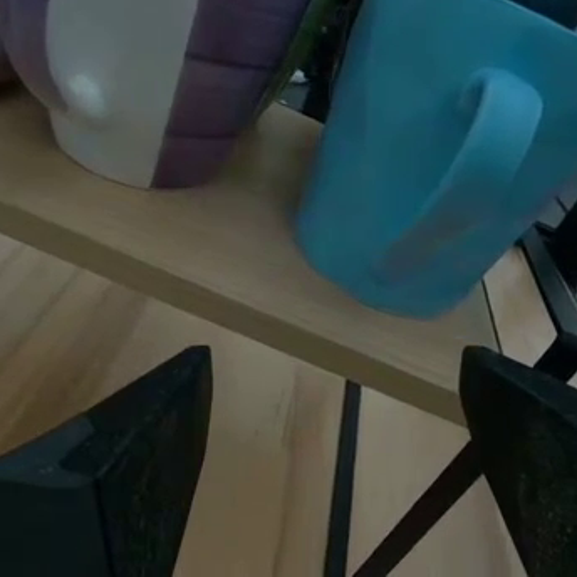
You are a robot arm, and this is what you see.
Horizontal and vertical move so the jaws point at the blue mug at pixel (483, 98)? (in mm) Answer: right by 32; up by 52
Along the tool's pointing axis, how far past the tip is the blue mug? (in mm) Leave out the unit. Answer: 32
